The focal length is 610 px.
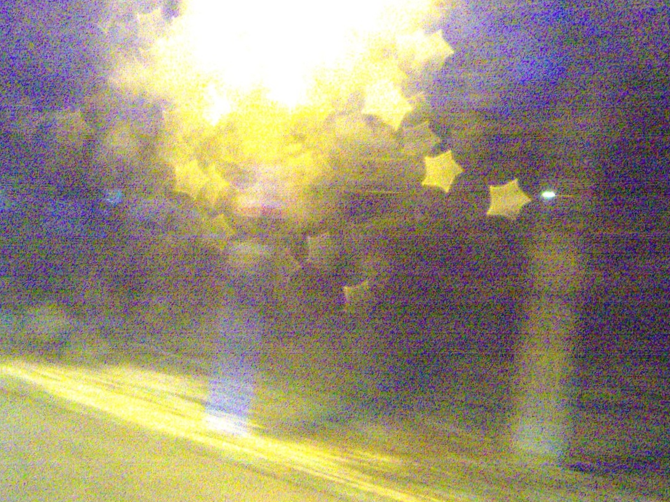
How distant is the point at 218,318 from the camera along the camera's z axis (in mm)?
14300

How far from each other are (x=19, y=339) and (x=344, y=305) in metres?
7.02

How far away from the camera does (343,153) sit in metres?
7.27

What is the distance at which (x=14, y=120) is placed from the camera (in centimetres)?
1359

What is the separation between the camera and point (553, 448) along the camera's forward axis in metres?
7.90

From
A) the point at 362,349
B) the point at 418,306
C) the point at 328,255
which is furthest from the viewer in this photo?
the point at 328,255

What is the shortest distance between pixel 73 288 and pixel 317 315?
19810 mm

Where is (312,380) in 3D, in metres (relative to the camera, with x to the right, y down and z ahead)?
(-0.40, 2.09, 10.07)

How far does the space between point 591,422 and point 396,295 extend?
5017 millimetres

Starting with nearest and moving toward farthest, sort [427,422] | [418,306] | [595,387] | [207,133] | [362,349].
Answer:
1. [207,133]
2. [427,422]
3. [595,387]
4. [362,349]
5. [418,306]

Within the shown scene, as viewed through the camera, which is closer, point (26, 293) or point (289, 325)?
point (289, 325)

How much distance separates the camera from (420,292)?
41.8 feet

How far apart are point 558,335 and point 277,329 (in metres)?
6.96

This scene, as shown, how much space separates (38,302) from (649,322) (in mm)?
27096

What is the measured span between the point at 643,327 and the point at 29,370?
359 inches

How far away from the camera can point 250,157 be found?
579 centimetres

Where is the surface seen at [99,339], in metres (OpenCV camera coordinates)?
(-6.01, 2.16, 14.87)

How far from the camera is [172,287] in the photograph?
18927 mm

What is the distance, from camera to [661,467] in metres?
7.46

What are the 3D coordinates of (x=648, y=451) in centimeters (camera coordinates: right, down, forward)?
(381, 238, 776)

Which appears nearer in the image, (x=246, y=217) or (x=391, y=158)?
(x=246, y=217)

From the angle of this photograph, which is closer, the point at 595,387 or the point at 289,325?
the point at 595,387

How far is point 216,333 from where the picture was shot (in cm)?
1329
